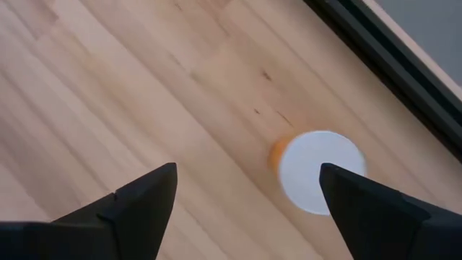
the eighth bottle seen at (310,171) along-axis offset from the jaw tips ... 1.3 cm.
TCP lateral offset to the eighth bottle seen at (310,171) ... Right by 3.2 cm.
